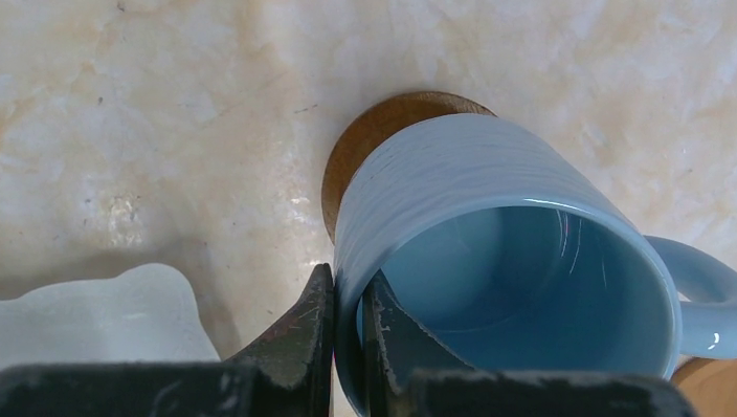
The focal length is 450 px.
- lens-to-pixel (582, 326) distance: 16 cm.
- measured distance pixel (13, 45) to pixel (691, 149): 36 cm.
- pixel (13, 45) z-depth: 22 cm.
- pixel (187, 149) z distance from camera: 24 cm.
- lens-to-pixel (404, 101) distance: 23 cm.
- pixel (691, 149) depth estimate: 25 cm.
